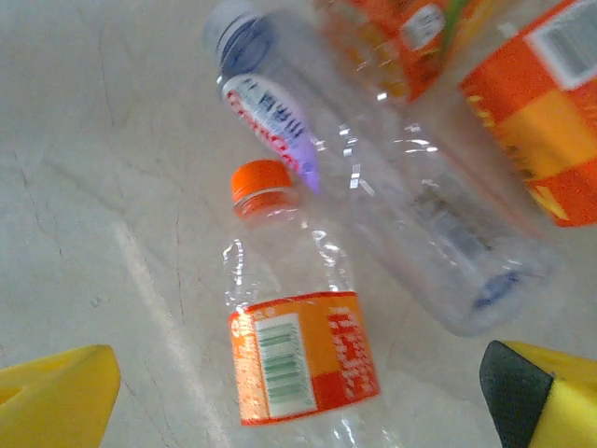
depth to the point at x=564, y=167	5.3 inches
larger camera distance the point at x=236, y=73 or the point at x=53, y=38	The point at x=53, y=38
the point at x=53, y=38–the point at x=48, y=52 distance	0.4 inches
range to the point at x=196, y=291	8.0 inches
farther item, the point at x=48, y=52 vs the point at x=575, y=281	The point at x=48, y=52
